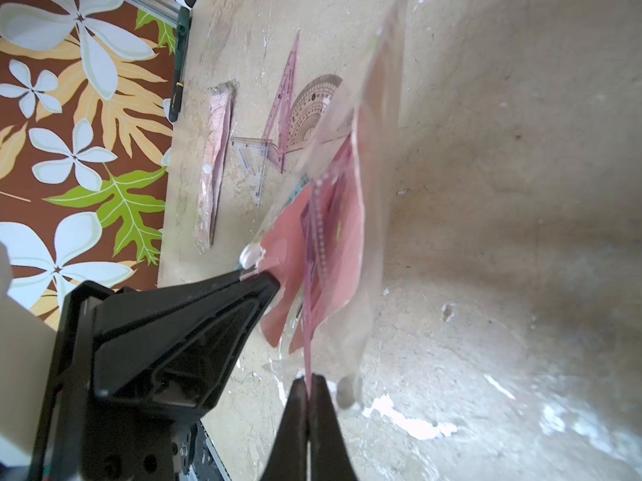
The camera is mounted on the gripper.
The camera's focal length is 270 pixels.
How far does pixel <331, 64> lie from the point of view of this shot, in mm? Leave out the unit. 230
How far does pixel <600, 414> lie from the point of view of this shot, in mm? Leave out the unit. 108
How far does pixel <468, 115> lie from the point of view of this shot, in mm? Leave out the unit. 148
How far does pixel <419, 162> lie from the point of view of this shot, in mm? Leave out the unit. 166
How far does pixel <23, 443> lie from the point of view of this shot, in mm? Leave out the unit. 91
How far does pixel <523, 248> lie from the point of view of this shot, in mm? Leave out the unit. 127
